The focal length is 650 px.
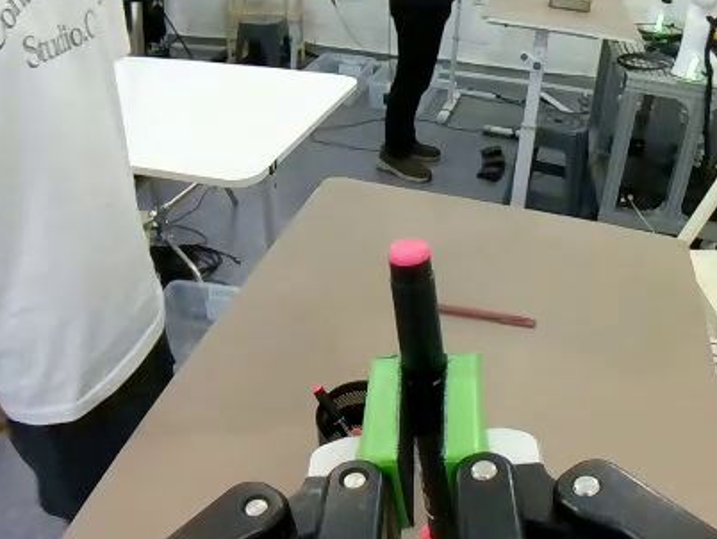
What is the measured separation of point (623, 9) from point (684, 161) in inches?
29.48

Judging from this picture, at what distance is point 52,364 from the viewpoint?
66.0cm

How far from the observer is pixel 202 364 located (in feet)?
2.311

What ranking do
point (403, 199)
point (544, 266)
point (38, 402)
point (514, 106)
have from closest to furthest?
point (38, 402), point (544, 266), point (403, 199), point (514, 106)

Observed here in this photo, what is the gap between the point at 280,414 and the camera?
0.648m

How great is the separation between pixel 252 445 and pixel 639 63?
227.8 centimetres

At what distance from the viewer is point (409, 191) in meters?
1.032

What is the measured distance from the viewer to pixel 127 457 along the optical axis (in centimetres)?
59.1

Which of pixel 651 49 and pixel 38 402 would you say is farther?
pixel 651 49

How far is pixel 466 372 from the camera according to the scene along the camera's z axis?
6.00 inches

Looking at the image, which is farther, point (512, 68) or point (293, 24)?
point (512, 68)

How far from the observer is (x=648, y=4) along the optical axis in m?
3.596

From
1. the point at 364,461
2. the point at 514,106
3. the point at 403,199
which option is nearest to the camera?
the point at 364,461

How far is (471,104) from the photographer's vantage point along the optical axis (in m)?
3.902

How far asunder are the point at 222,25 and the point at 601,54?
9.509 ft

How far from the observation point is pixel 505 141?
11.255 ft

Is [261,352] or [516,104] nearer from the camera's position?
[261,352]

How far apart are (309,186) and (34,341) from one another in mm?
2409

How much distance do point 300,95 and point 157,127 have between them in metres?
0.328

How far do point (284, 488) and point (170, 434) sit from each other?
0.433ft

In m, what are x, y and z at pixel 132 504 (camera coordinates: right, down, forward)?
(-0.210, 0.217, 0.549)

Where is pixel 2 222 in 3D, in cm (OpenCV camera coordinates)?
(-34.7, -4.0, 56.5)

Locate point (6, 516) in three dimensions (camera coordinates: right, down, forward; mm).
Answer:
(-973, 682, 1508)
